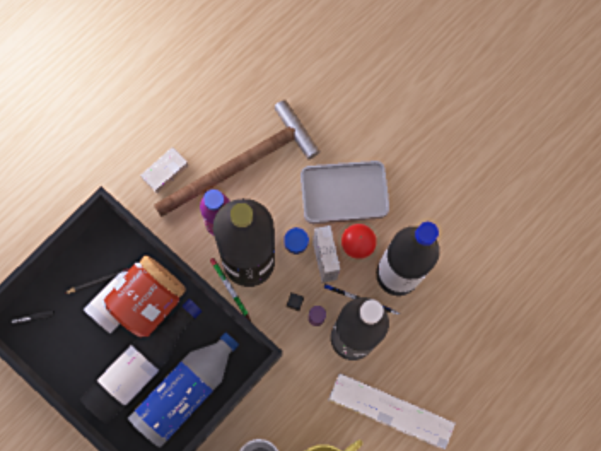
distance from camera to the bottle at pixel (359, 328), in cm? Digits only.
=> 120
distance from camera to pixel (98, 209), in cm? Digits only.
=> 144
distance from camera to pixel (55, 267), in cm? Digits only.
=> 144
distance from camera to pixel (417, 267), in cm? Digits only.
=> 125
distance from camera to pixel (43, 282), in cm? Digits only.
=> 144
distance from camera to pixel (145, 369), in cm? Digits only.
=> 135
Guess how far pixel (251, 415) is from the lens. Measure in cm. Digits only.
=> 139
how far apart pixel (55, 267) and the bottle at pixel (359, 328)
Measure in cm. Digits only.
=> 55
